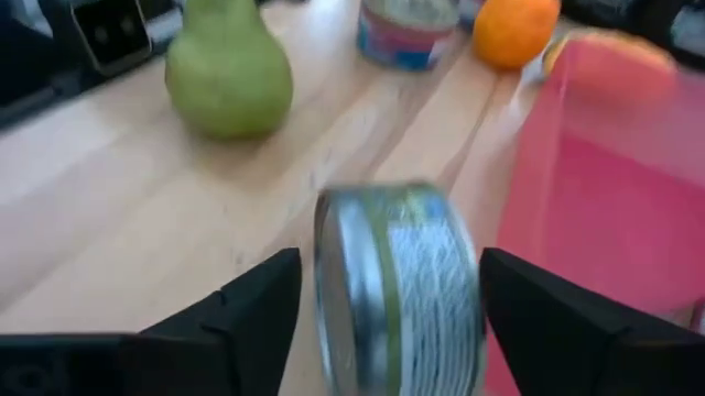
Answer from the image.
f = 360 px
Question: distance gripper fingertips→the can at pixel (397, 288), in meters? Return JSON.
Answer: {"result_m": 0.018}

